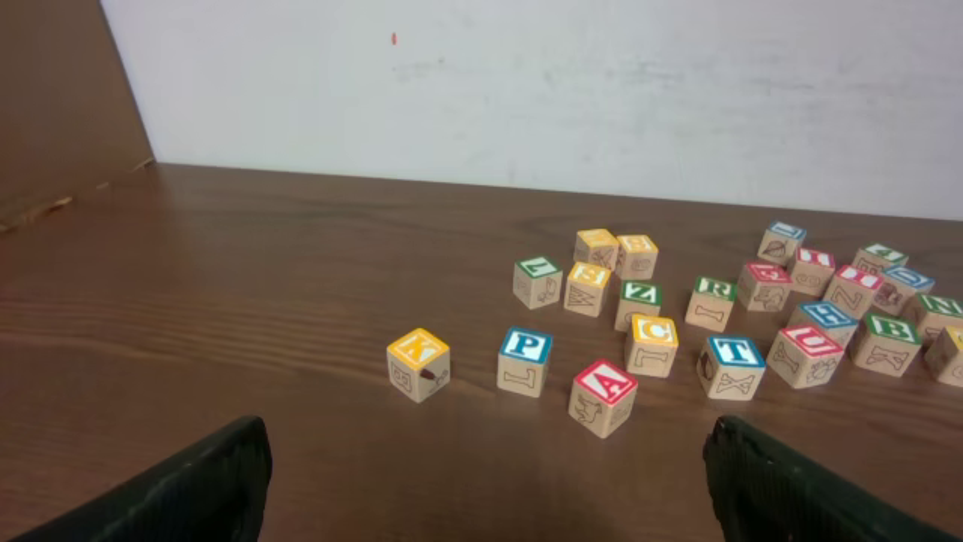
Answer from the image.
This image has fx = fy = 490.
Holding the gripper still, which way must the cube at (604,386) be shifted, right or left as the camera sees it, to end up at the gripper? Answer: Left.
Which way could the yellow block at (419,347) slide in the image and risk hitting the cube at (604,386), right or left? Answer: Right.
